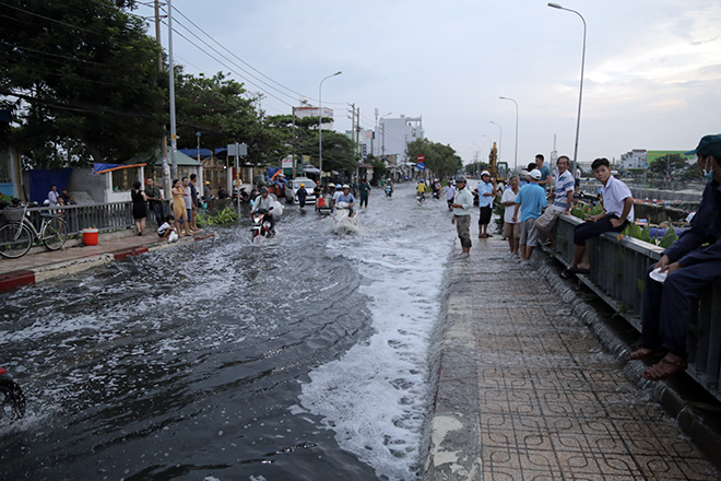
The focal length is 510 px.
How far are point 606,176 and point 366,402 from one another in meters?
4.00

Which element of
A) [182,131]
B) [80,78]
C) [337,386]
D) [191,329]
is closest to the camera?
[337,386]

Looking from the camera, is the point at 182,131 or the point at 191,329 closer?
the point at 191,329

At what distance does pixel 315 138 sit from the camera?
2466 inches

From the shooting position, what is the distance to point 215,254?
43.1 feet

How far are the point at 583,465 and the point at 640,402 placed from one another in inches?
43.8

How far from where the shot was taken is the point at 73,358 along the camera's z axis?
5539mm

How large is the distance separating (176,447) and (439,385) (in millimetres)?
2134

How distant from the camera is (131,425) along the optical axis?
4.09m

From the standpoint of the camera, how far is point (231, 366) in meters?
5.33

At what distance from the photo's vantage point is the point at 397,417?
13.9 ft

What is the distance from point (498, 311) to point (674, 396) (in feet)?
10.3

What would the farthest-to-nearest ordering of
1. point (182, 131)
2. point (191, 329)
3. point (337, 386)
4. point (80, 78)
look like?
1. point (182, 131)
2. point (80, 78)
3. point (191, 329)
4. point (337, 386)

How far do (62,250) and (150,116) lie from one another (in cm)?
1173

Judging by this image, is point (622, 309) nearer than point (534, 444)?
No

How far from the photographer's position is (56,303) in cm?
796

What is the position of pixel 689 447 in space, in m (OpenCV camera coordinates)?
(2.06, 1.30, 3.20)

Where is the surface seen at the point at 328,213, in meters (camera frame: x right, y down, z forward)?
(-1.65, -1.37, 26.12)

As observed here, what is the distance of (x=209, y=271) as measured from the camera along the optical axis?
10.7 metres

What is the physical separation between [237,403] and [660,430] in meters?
3.27

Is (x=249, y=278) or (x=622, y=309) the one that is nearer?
(x=622, y=309)

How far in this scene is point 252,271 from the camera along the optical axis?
35.1 feet

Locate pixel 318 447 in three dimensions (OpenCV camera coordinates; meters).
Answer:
(-0.31, 1.54, 3.80)
